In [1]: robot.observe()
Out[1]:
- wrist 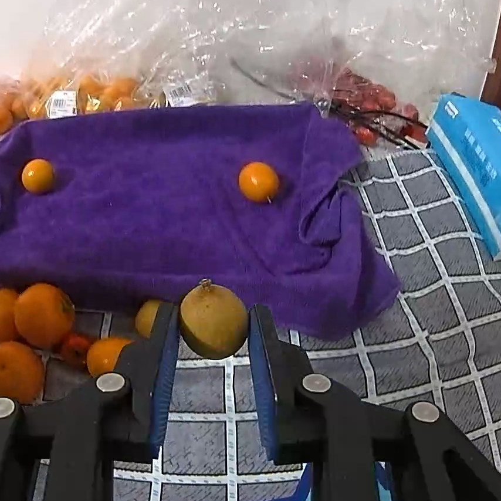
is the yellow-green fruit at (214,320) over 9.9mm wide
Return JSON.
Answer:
{"answer": true}
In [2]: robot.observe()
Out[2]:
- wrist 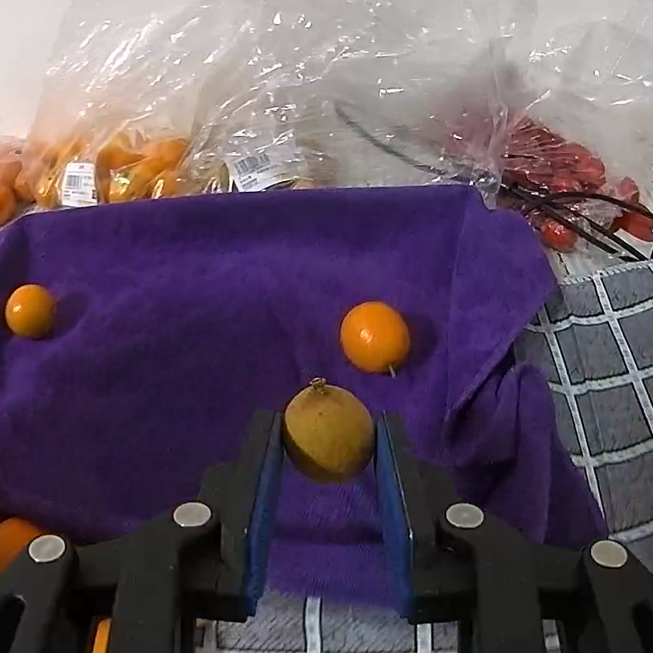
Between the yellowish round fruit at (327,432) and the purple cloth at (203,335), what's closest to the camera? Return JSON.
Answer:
{"answer": "yellowish round fruit"}
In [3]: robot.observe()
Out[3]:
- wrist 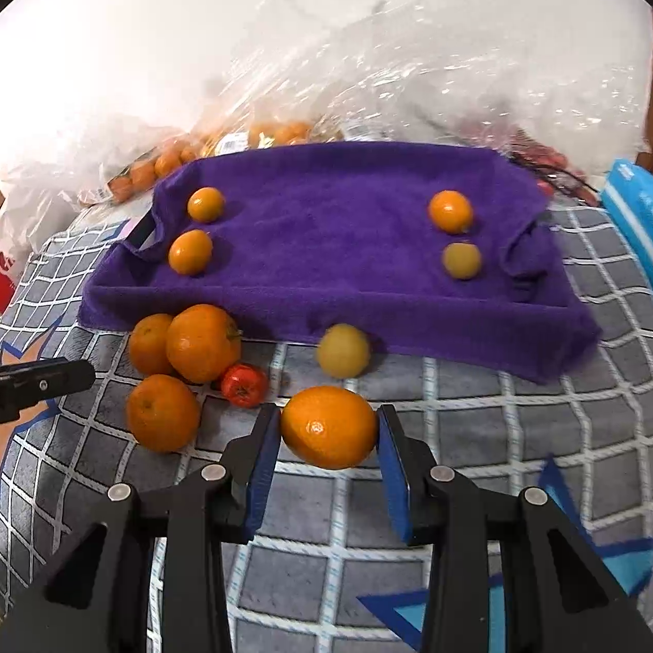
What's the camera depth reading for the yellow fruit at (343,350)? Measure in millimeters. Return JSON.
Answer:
{"answer_mm": 157}
